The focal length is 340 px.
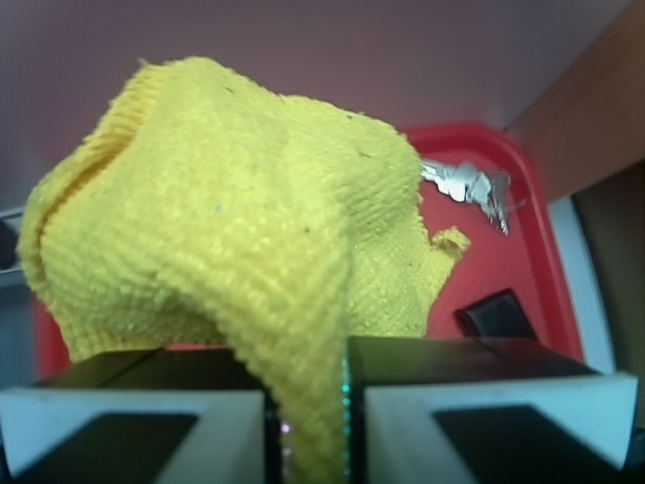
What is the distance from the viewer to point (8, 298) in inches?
10.34

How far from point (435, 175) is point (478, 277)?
0.301 ft

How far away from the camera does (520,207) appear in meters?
0.296

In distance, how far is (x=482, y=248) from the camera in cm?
29.0

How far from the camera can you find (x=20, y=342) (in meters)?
0.259

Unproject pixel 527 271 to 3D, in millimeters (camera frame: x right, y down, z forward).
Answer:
(173, 24, 290)

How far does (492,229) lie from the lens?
29.4cm

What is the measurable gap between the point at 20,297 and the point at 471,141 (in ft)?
1.347

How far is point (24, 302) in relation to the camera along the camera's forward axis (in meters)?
0.264

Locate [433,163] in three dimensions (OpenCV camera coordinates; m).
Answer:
(0.095, -0.067, 0.297)

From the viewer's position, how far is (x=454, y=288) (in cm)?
28.1

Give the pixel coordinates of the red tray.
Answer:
(474,250)

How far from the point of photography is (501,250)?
0.957 feet

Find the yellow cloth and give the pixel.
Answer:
(236, 219)

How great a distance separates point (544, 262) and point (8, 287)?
45.7 cm
